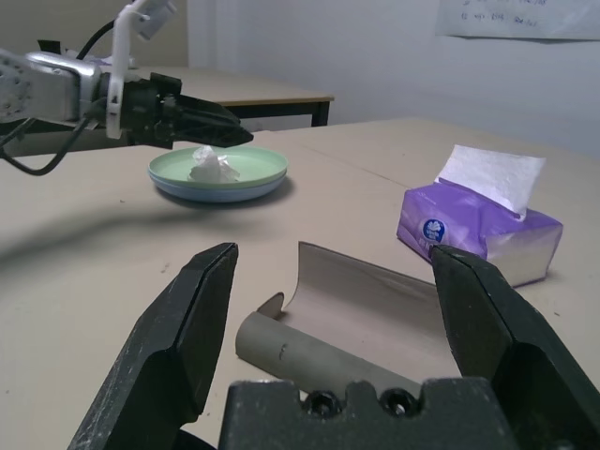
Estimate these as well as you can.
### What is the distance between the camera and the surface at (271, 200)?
Close to 0.49 m.

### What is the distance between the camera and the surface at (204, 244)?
Close to 0.37 m.

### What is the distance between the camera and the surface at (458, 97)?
Close to 1.45 m.

